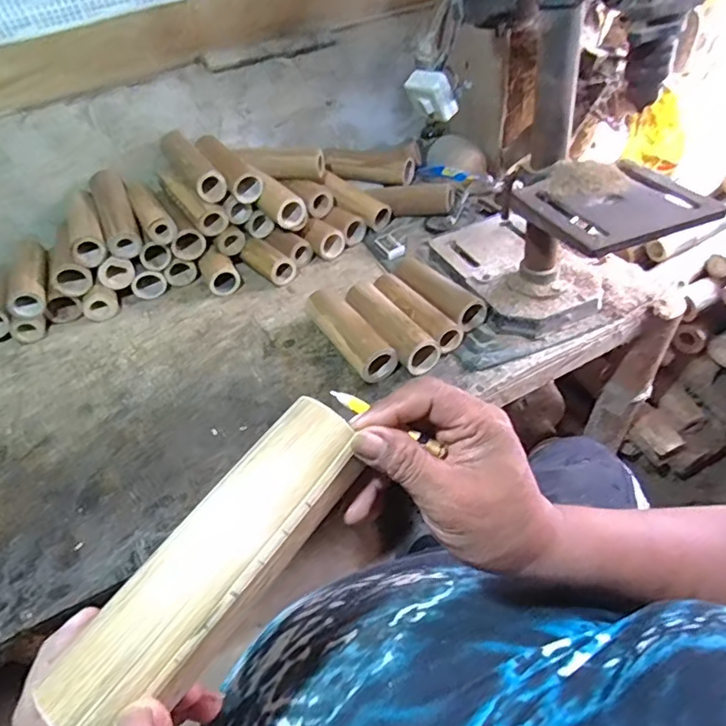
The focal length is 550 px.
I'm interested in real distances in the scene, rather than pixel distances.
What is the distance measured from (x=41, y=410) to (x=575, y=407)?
1.00m

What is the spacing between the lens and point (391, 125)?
1188 millimetres

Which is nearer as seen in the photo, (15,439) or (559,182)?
(559,182)

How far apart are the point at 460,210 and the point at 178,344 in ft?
1.95

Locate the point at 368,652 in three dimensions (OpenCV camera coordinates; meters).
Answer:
(0.003, 0.173, 0.328)

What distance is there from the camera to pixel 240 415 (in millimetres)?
755

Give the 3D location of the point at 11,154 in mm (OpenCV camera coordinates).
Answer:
(-586, -347, 916)

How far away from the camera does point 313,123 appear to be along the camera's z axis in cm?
111.5

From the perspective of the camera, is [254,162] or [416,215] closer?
[254,162]

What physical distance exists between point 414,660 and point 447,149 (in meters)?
1.07

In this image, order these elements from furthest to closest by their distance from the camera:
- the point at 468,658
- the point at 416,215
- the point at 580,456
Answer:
the point at 416,215, the point at 580,456, the point at 468,658

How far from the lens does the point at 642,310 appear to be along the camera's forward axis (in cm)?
81.5

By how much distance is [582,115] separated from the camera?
862mm

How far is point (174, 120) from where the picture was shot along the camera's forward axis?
1.00 metres

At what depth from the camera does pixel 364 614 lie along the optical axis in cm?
36.2

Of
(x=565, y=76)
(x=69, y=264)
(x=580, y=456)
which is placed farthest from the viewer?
(x=69, y=264)

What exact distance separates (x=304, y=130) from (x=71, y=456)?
752 mm

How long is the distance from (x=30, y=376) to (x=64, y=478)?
230 millimetres

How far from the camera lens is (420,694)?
0.970ft

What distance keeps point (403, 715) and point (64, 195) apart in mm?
1014

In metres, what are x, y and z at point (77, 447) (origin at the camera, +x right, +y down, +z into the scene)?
(-0.382, 0.113, 0.738)

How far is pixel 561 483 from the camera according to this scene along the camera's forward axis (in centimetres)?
65.3

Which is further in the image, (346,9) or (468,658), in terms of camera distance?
(346,9)
